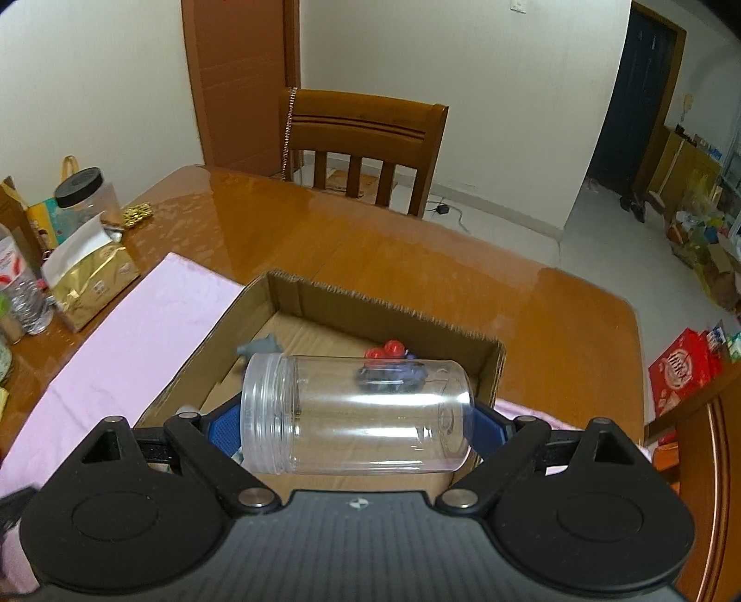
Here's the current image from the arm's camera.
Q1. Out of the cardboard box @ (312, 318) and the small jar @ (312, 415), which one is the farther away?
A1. the cardboard box

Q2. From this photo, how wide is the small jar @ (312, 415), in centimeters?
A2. roughly 4.1 centimeters

